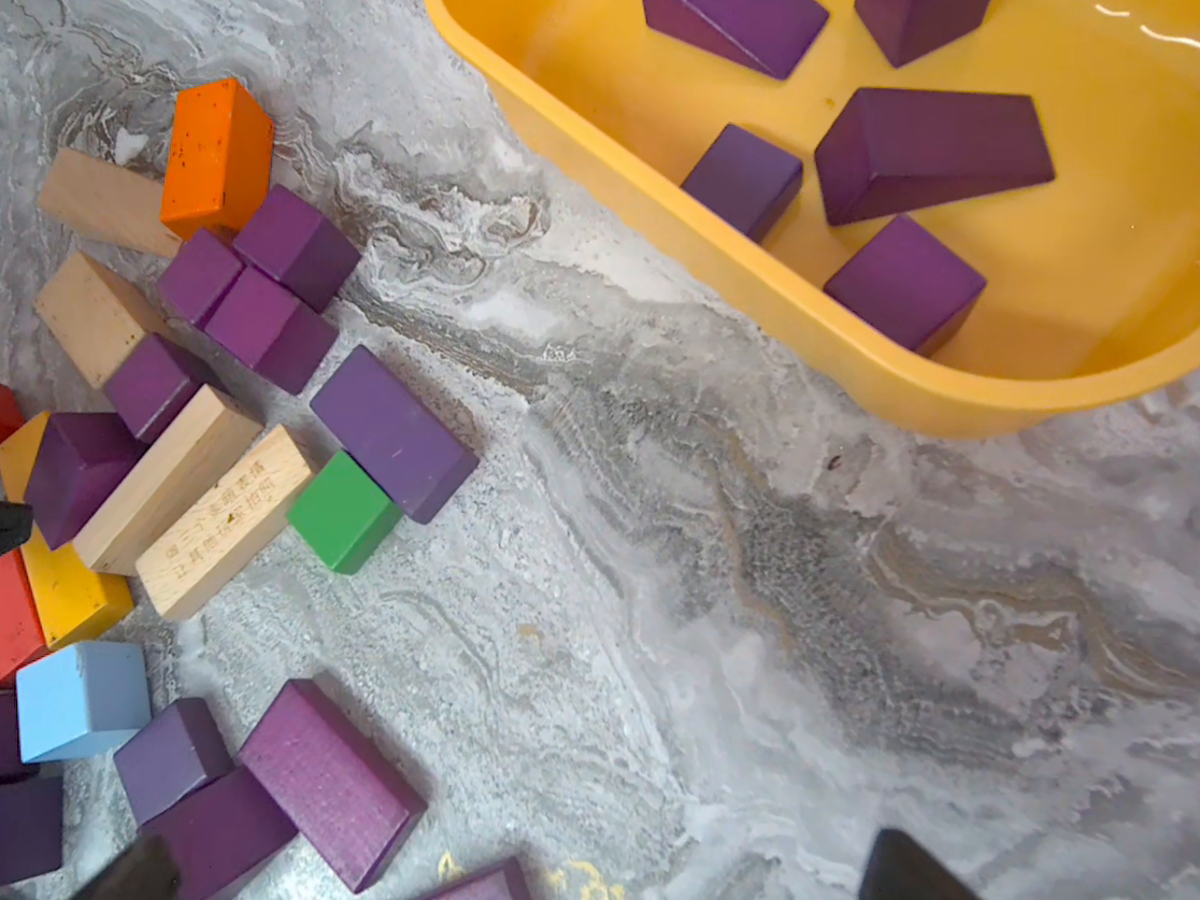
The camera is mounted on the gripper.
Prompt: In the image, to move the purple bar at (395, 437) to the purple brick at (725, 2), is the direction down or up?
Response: Up

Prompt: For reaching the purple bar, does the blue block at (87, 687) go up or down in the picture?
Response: Up

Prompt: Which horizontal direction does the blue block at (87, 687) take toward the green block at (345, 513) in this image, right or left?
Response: Right

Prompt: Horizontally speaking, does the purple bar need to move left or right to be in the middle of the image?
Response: Right

